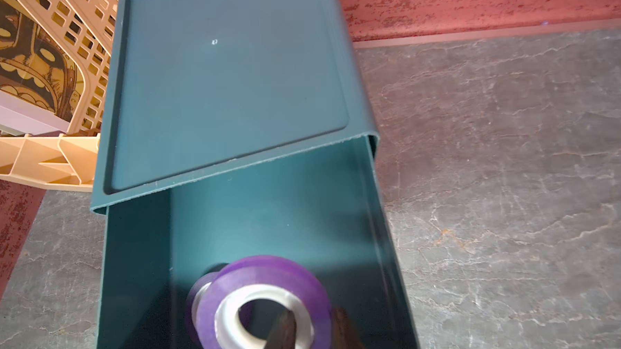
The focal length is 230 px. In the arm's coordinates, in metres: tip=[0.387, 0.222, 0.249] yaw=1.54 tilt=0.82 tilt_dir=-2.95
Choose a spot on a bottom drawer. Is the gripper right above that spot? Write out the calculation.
Bottom drawer: pixel (298, 207)
Going straight down, the gripper lands at: (312, 322)
Offset right in the picture: about -0.030 m
Offset up in the picture: about 0.067 m
Picture right, in the arm's axes = (cos(yaw), sin(yaw)) = (cos(1.54), sin(1.54)) = (0.031, 1.000)
Picture up, in the arm's axes = (-sin(yaw), cos(yaw)) = (-1.000, 0.031)
Move = offset right * picture right + offset up * picture up = -0.030 * (0.031, 1.000) + 0.067 * (-1.000, 0.031) = (-0.068, -0.028) m
New position = tip + move = (0.387, 0.222) + (-0.068, -0.028) = (0.319, 0.194) m
Distance to move = sqrt((-0.068)^2 + (-0.028)^2) = 0.074 m
Lined up (within 0.02 m)? 0.074 >= 0.02, so no
